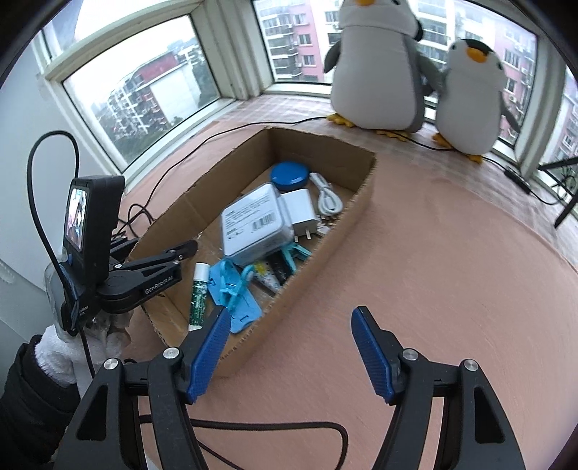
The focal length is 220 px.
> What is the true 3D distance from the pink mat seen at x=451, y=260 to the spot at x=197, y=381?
251 mm.
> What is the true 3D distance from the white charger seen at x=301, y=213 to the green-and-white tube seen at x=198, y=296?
133 mm.
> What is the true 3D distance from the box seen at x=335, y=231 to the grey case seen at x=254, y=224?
75 mm.
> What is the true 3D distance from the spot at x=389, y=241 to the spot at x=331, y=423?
191 mm.
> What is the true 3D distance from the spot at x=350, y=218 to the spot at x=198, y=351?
173 mm.
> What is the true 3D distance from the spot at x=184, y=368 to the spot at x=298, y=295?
140 mm.
